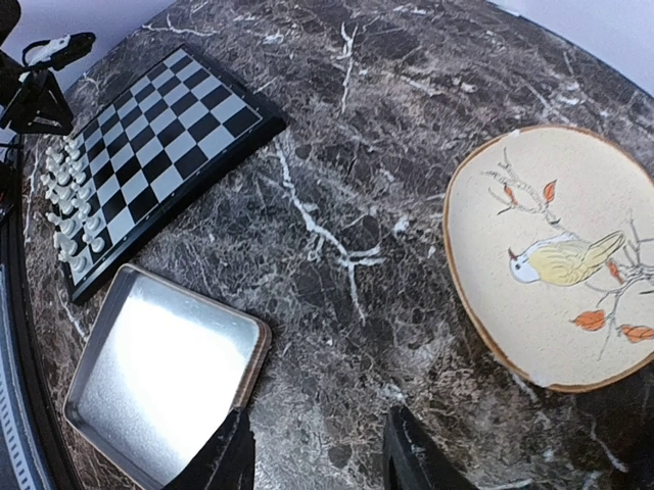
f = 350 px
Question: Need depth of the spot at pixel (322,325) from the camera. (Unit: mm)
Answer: 241

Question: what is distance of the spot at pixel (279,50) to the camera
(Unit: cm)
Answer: 38.8

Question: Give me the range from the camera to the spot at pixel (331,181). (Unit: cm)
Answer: 28.8

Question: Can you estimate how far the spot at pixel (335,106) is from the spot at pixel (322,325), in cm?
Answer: 20.8

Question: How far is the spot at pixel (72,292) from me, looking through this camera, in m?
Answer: 0.300

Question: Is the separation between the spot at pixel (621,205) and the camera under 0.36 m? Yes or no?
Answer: Yes.

